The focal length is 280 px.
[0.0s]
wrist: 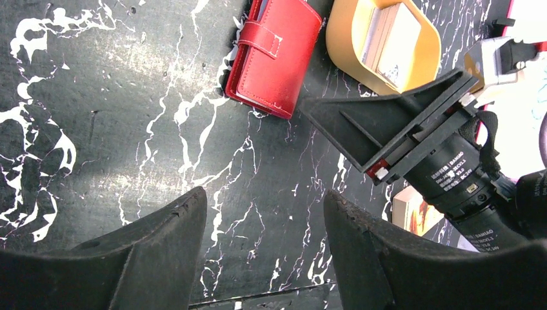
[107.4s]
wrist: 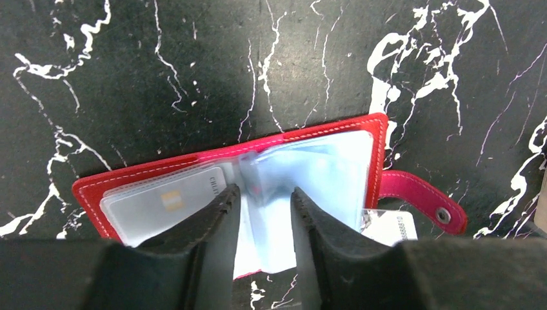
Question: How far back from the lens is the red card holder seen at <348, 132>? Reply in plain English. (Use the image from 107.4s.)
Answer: The photo places the red card holder seen at <348, 132> at a depth of 14.6 centimetres.

